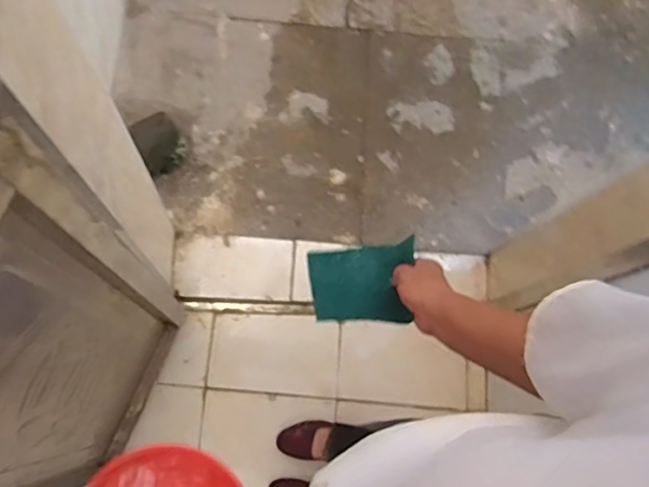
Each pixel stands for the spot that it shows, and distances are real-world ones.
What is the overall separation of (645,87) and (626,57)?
91 mm

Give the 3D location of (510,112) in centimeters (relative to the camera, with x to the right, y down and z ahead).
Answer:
(46.6, -32.8, 148.3)

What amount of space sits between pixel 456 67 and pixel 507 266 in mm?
554

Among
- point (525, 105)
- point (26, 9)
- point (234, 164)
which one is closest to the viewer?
point (26, 9)

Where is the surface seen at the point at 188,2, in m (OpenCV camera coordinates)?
(-0.355, -0.619, 1.454)

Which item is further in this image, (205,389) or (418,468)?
(205,389)

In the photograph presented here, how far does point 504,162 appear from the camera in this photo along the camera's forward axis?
1437 millimetres

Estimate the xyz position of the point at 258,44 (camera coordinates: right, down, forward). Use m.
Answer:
(-0.175, -0.505, 1.451)

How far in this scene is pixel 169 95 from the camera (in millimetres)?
1382

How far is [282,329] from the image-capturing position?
4.160 ft

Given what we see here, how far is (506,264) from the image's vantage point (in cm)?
126.4

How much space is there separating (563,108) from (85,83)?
1218 mm

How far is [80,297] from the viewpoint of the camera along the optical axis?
2.100 ft

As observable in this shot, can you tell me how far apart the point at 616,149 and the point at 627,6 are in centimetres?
40.1

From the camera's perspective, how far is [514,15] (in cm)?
154.7

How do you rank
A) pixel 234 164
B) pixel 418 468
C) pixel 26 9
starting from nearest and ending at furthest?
pixel 418 468, pixel 26 9, pixel 234 164

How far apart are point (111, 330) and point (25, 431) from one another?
204 millimetres

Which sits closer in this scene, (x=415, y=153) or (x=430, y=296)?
(x=430, y=296)

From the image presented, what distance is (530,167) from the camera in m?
1.441

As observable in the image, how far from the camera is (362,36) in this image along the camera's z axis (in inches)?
58.39

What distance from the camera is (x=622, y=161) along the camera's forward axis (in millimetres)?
1459

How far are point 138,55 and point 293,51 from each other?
0.392 meters

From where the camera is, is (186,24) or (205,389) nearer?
(205,389)
